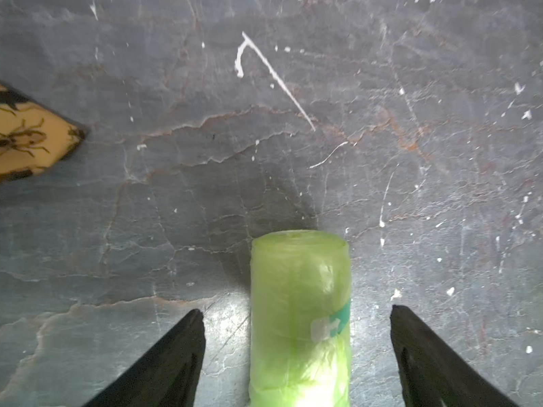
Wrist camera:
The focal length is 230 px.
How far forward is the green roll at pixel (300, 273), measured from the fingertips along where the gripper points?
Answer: 0.012 m
